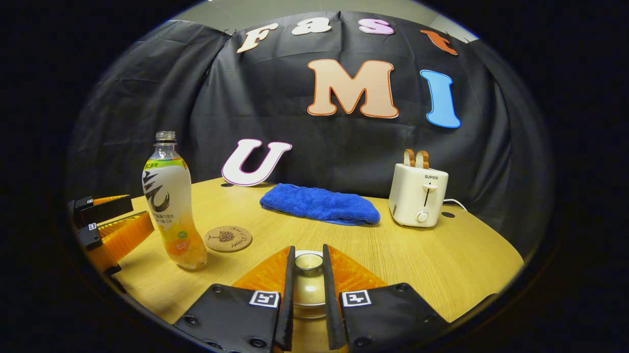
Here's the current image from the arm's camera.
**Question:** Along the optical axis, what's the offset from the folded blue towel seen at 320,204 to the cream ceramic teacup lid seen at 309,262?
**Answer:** -32.3 cm

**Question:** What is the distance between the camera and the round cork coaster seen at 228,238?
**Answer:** 25.2 cm

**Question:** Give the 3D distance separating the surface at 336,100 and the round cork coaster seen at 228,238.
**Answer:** 67.5 cm

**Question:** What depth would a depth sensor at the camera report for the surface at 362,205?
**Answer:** 41.8 cm

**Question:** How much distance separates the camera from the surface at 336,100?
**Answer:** 62.3 cm

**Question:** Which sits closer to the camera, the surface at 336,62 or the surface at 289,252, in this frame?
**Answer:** the surface at 289,252

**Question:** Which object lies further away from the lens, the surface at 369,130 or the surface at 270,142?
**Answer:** the surface at 270,142

